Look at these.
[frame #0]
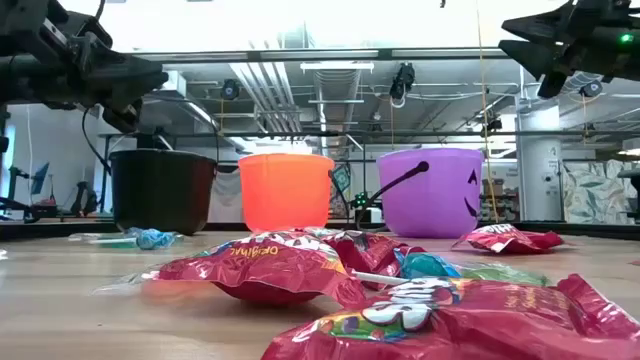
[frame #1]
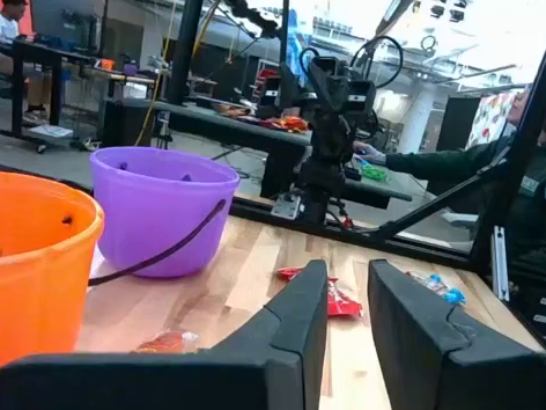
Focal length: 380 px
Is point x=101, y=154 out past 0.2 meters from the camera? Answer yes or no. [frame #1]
Yes

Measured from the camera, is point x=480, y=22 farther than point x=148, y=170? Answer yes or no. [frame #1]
Yes

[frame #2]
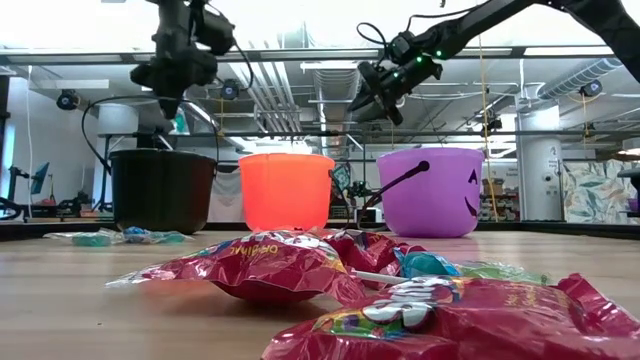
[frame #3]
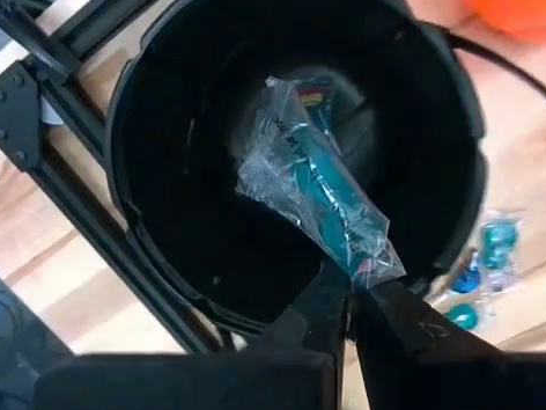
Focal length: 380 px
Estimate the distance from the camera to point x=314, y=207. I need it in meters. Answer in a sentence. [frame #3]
From where the picture was taken, point x=314, y=207 is about 0.10 meters away.

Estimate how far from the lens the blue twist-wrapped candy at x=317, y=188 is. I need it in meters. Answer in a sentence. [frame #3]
The blue twist-wrapped candy at x=317, y=188 lies at roughly 0.10 meters from the camera.

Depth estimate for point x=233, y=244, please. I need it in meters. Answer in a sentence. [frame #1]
The distance between the camera and point x=233, y=244 comes out to 0.63 meters.

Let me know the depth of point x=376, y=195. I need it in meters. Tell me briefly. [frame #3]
The distance from the camera to point x=376, y=195 is 0.28 meters.

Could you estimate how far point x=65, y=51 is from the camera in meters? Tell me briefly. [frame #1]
The distance from the camera to point x=65, y=51 is 4.08 meters.

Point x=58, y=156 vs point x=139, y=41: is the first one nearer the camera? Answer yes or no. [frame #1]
Yes

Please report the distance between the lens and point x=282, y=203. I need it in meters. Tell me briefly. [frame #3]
The camera is separated from point x=282, y=203 by 0.11 meters.

